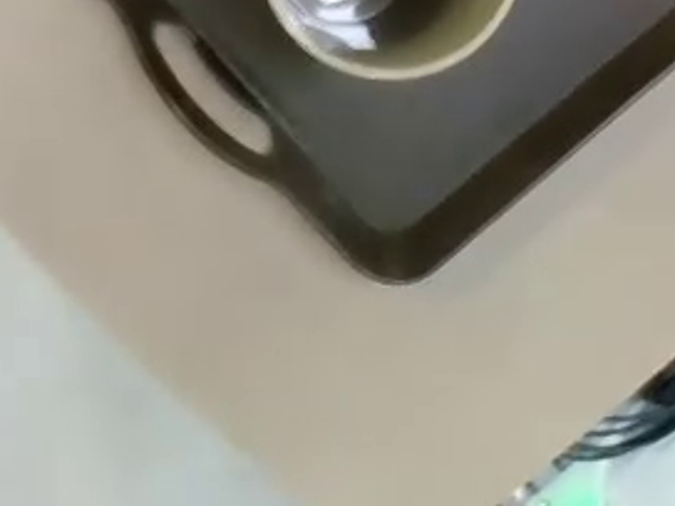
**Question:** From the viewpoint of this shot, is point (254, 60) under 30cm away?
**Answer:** nope

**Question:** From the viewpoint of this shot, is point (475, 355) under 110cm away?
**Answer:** yep

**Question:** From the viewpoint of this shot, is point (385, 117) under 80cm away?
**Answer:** yep

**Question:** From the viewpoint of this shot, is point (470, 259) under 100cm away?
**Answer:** yep

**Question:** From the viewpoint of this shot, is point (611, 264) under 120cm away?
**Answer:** yep

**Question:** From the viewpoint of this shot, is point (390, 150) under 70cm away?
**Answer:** yep

